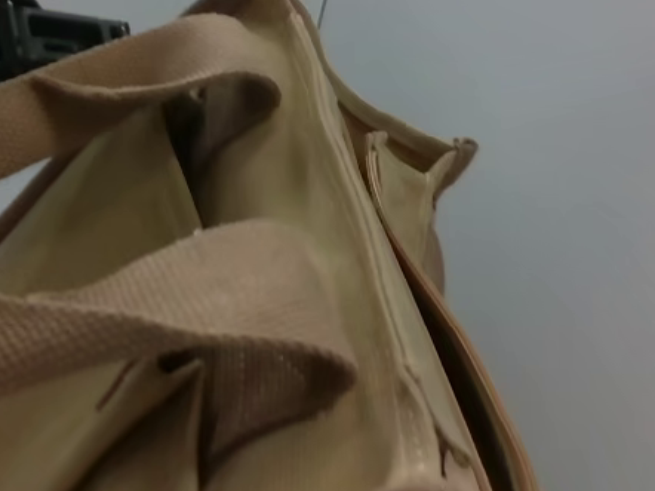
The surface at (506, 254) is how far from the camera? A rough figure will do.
60 centimeters
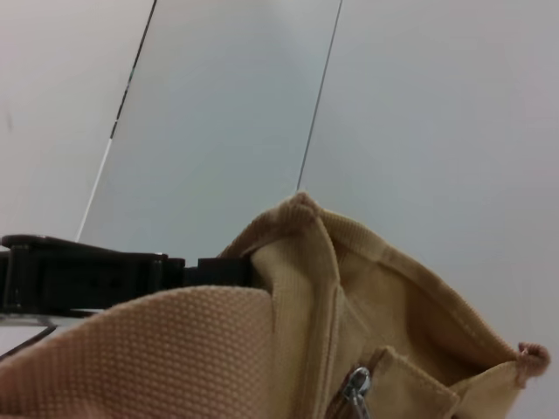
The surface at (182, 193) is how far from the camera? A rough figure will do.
78 centimeters
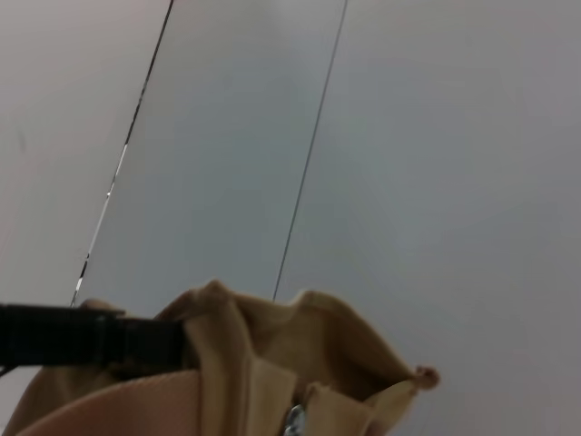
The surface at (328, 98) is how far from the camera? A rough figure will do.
75 centimeters
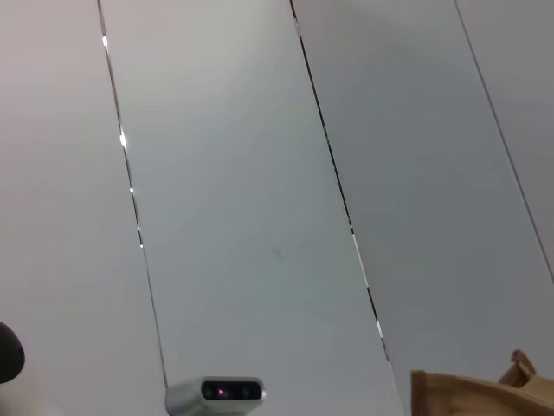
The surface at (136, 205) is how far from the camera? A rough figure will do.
93 centimeters
